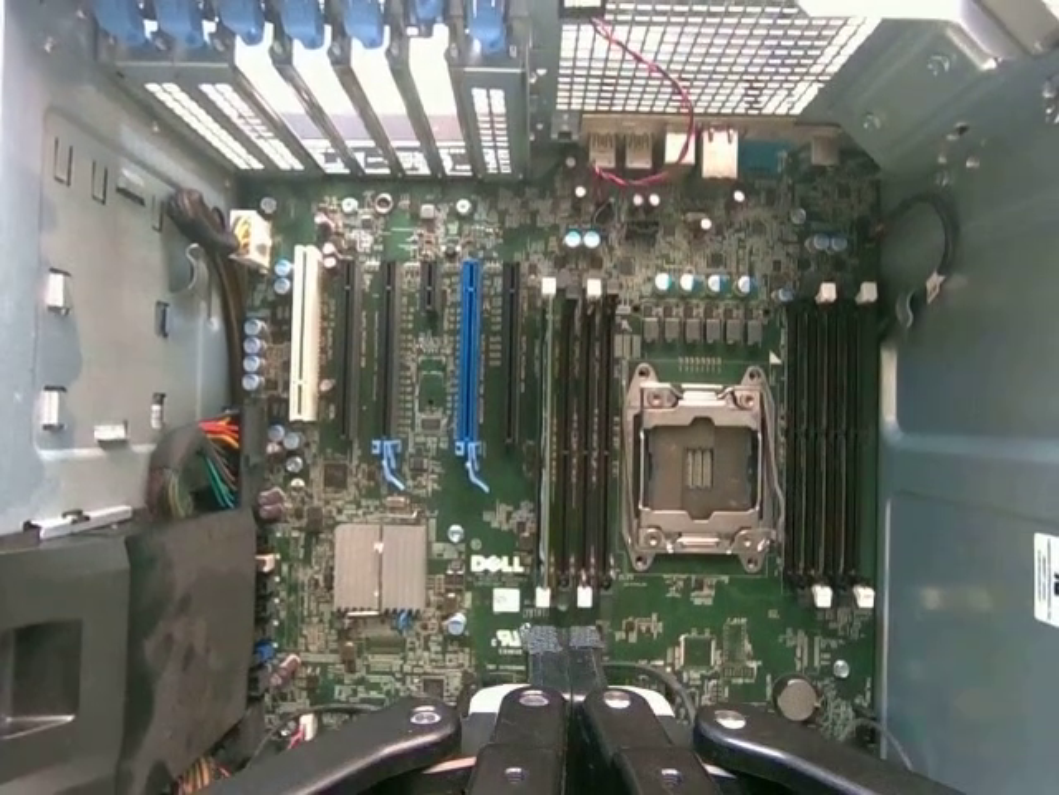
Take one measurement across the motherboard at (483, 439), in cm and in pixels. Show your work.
Real size ≈ 30.4 cm
Edges: (270, 439), (874, 439)
Size in pixels = 874 − 270 = 604 px
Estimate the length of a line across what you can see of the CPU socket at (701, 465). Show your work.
Real size ≈ 8.4 cm
Edges: (700, 553), (702, 384)
Size in pixels = √((702 − 700)² + (553 − 384)²) = 169 px
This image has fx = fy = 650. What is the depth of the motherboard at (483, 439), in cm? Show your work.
Distance from the camera = focal length × real size ÷ size in pixels = 650 × 30.4 ÷ 604 = 32.7 cm
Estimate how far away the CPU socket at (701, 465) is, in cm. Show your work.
Distance from the camera = focal length × real size ÷ size in pixels = 650 × 8.4 ÷ 169 = 32.3 cm
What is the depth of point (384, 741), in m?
0.080
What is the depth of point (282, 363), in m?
0.331
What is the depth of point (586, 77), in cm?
26.7
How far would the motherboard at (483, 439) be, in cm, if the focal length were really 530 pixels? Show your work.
Distance from the camera = focal length × real size ÷ size in pixels = 530 × 30.4 ÷ 604 = 26.7 cm
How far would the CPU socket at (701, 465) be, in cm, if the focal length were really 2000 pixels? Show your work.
Distance from the camera = focal length × real size ÷ size in pixels = 2000 × 8.4 ÷ 169 = 99.4 cm
